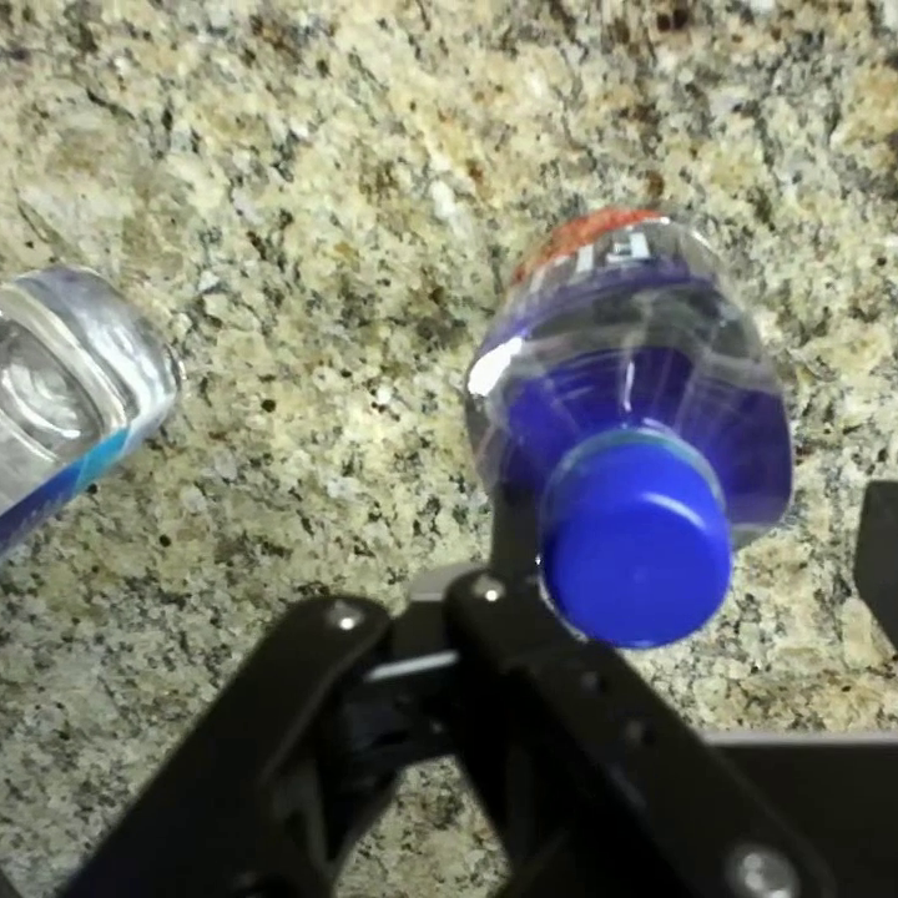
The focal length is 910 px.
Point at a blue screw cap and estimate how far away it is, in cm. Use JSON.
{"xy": [637, 546], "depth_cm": 13.6}
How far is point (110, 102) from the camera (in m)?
0.29
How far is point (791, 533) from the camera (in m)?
0.33
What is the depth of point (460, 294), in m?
0.31
